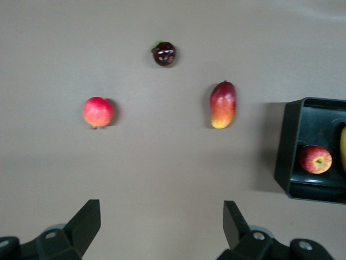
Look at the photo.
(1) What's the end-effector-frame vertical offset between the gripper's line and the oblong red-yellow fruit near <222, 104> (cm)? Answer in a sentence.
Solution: Jog 9.9 cm up.
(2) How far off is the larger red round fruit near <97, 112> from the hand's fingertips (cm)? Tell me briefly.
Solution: 42.8 cm away.
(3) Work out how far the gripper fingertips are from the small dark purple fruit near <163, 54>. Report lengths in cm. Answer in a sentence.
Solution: Distance is 44.5 cm.
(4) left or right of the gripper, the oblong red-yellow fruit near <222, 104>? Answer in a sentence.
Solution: The answer is right.
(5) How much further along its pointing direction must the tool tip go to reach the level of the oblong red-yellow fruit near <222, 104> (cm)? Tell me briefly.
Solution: About 37.1 cm along the axis.
